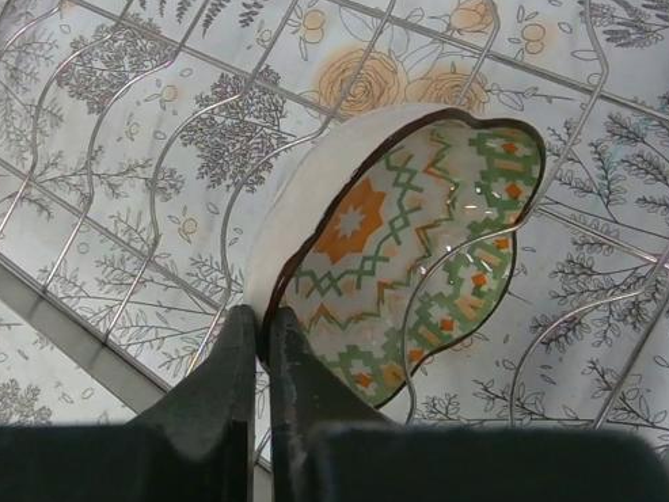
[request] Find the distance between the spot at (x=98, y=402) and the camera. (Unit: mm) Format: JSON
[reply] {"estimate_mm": 273}
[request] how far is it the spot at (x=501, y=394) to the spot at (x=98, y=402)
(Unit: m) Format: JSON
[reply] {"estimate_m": 0.182}
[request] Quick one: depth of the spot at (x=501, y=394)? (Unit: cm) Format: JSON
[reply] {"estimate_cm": 22.9}
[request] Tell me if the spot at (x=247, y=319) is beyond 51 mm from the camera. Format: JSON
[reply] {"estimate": true}
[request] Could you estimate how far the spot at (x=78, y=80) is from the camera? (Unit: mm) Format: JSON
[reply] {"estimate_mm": 310}
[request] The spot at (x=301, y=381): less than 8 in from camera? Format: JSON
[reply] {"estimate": true}
